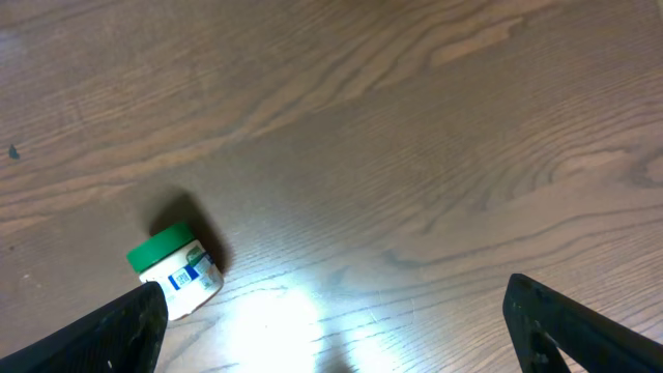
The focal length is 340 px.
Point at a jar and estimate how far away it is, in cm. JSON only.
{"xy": [171, 262], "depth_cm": 32.2}
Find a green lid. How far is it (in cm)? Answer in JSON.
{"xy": [173, 237], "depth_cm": 33.8}
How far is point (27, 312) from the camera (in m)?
0.389
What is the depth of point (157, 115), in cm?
38.0
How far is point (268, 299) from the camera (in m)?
0.399
